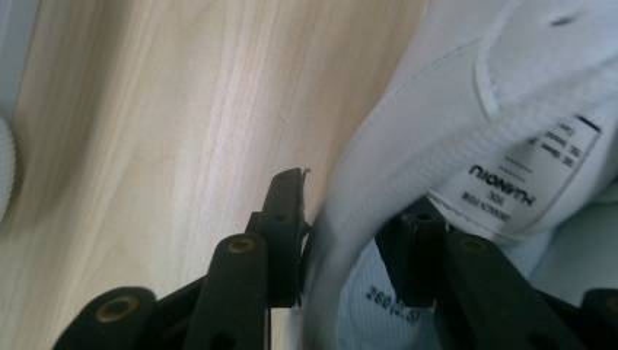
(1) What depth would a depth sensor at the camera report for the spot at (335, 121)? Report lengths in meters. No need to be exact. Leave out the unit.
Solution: 0.16
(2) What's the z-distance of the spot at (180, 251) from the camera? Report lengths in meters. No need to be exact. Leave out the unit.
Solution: 0.16
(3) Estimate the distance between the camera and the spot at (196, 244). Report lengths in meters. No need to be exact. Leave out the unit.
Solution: 0.16
